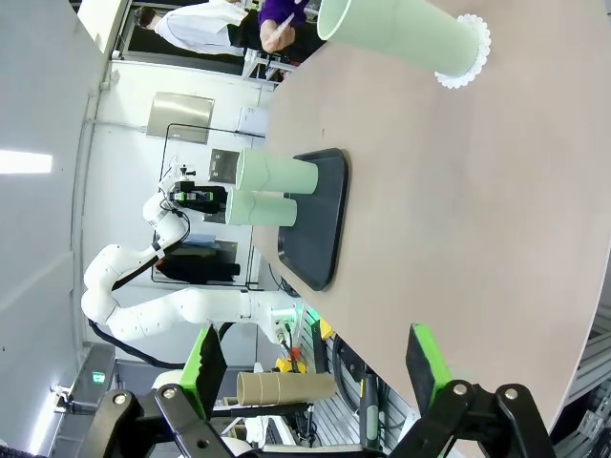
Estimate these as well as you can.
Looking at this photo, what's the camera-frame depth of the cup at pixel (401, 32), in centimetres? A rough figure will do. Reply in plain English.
Along the camera's viewing axis, the cup at pixel (401, 32) is 27 centimetres out.
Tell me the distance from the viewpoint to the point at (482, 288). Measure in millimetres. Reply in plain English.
Along the camera's viewing axis, the point at (482, 288) is 294 millimetres out.
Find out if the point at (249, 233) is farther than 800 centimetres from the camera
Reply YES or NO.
NO
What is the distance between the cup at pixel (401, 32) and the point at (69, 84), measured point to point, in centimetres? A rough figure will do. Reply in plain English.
Taking depth into account, the cup at pixel (401, 32) and the point at (69, 84) are 403 centimetres apart.
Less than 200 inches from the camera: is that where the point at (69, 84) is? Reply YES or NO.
YES
